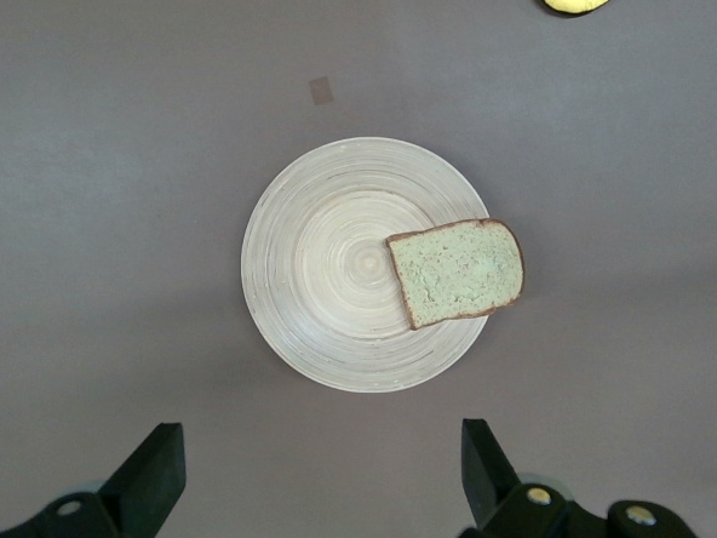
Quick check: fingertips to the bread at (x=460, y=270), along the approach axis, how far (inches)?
14.5

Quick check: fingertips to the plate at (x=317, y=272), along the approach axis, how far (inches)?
16.3

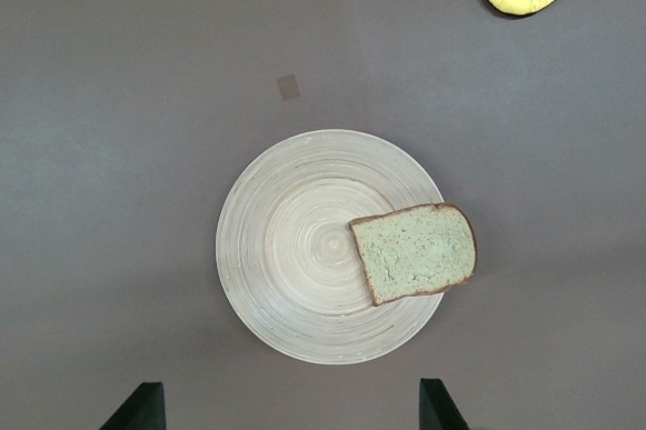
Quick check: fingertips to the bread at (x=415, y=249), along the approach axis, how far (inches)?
14.4

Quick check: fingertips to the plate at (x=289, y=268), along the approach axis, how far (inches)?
16.2

